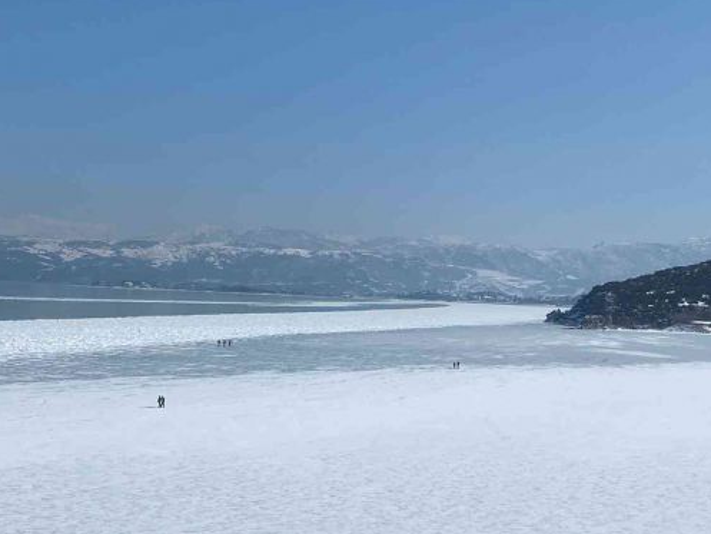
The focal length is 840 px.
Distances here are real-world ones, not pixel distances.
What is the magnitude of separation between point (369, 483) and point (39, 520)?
8.49m

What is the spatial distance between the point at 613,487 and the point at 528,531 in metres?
5.29

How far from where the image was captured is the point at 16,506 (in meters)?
20.5

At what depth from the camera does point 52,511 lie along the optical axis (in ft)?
65.6

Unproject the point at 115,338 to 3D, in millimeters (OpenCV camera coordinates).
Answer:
(-22742, 6830, 81037)

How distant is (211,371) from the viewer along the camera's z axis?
175ft

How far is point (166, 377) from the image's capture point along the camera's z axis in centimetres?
4962

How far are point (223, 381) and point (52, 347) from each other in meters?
28.3

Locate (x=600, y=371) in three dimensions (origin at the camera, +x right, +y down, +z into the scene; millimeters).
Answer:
(16975, 7261, 57043)

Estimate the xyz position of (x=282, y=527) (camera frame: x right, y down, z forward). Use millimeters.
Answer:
(-1622, 5828, 18773)

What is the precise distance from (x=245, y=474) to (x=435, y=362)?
126 ft

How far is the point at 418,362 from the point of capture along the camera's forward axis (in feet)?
200

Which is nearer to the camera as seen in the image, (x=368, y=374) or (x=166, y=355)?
(x=368, y=374)

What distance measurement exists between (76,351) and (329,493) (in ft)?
160

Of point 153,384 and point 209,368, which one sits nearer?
point 153,384

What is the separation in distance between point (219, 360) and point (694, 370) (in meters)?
34.6

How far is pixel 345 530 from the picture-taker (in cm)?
1856

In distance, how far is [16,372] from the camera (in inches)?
1991

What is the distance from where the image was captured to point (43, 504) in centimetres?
2067

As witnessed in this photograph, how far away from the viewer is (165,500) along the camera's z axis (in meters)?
21.2
